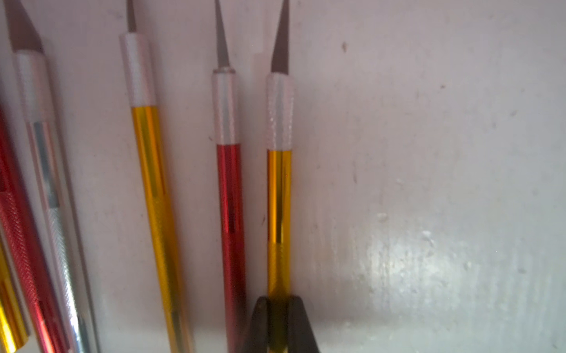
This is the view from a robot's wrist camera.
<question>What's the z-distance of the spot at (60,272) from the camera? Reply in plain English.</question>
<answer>Estimated at 93mm.</answer>
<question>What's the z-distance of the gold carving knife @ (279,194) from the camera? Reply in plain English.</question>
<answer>Maybe 83mm.</answer>
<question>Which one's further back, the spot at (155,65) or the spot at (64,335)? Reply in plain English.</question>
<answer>The spot at (64,335) is deeper.</answer>
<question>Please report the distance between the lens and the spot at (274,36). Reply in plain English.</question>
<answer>77mm, roughly.</answer>
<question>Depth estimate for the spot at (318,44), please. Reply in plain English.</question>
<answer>Around 77mm.</answer>
